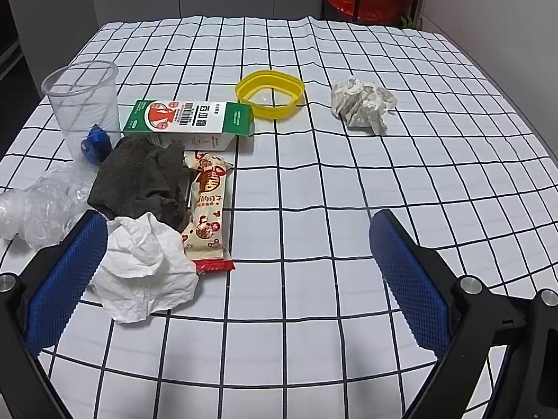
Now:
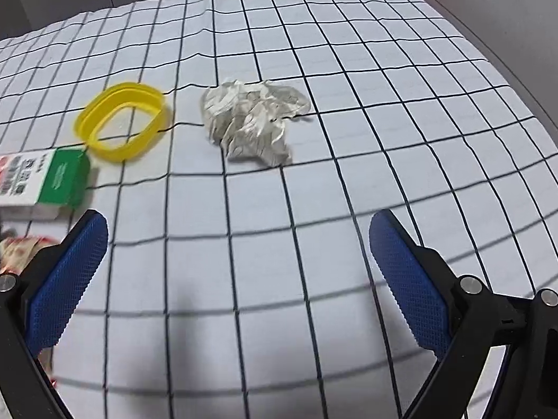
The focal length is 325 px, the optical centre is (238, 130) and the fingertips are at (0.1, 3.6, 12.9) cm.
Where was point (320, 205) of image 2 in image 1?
[406, 158]
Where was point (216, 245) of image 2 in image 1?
[351, 171]
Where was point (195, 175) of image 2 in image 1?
[330, 133]
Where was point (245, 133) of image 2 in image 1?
[367, 108]
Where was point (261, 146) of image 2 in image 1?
[373, 119]
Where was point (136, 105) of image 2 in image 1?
[275, 87]
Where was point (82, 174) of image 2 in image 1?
[250, 121]
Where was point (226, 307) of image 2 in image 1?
[361, 206]
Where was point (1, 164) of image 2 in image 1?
[172, 106]
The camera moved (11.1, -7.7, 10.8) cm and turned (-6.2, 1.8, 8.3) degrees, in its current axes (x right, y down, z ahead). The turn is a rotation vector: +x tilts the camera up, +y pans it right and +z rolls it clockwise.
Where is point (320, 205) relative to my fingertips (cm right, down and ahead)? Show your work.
Same point in image 1: (406, 158)
Lens distortion: significant, but it mostly cancels in the depth
With the camera's turn undone = (406, 158) rotated by (6.2, -1.8, -8.3) degrees = (393, 99)
Shift in y = 99 - 205 = -106 px
Pixels from centre = 99 - 130 = -31 px
Depth = (focal length * move down - pixels from centre * move ahead) / shift = (325 * (-7.7) - (-31) * 10.8) / (-106) = (-2502.5 - (-334.8)) / (-106) = -2167.7 / (-106) = 20.4 cm
Right of the camera ~ 5.3 cm
Down from the camera ~ 4.9 cm
From the fingertips = (right, down, depth) - fingertips = (5.3, 4.9, 20.4) - (0.1, 3.6, 12.9) = (5.2, 1.3, 7.5) cm
Between the fingers? no
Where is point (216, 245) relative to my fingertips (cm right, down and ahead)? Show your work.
Same point in image 1: (351, 171)
Lens distortion: too large to triangulate
Estimated depth ~ 18.7 cm
Right of the camera ~ -1.3 cm
Down from the camera ~ 6.9 cm
From the fingertips = (right, down, depth) - fingertips = (-1.3, 6.9, 18.7) - (0.1, 3.6, 12.9) = (-1.4, 3.3, 5.8) cm
Between the fingers? no
